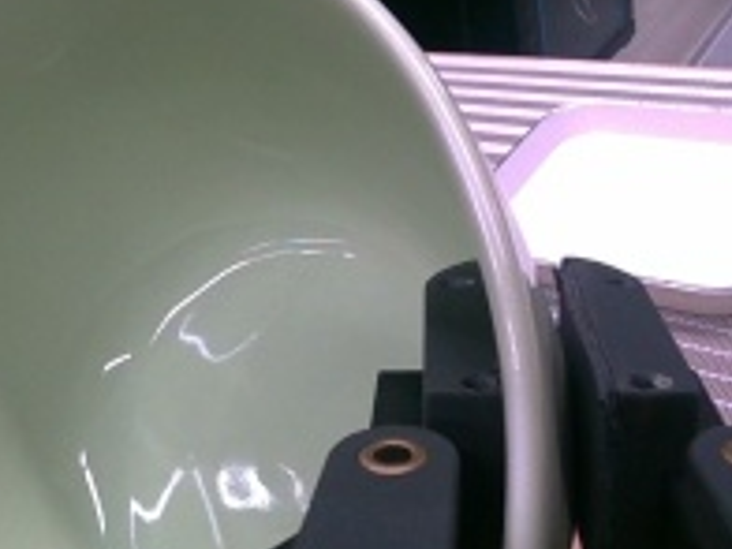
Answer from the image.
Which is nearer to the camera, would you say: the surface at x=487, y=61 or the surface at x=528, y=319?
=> surface at x=528, y=319
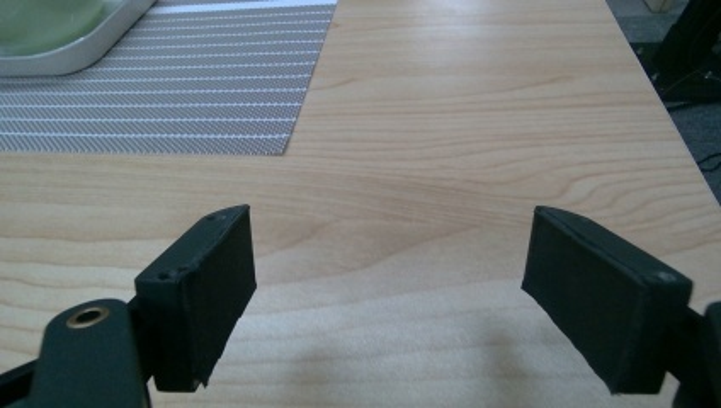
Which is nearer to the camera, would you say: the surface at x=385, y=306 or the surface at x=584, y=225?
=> surface at x=584, y=225
